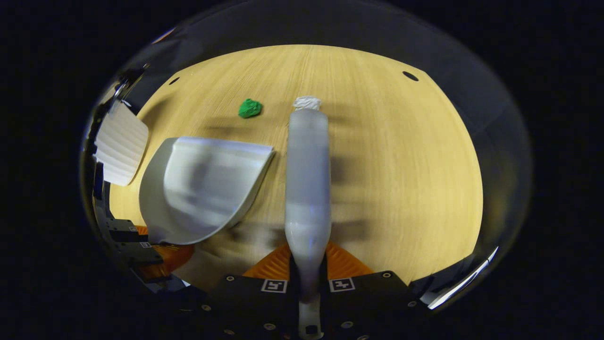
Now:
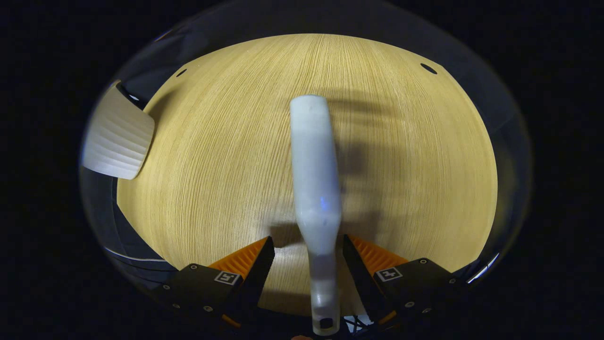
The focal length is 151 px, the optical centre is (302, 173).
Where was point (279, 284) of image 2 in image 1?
hidden
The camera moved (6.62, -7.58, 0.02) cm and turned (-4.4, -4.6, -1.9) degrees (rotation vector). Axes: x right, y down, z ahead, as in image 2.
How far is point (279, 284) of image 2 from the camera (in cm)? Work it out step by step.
Match in image 1: hidden, so can't triangulate
Depth ≈ 14.8 cm
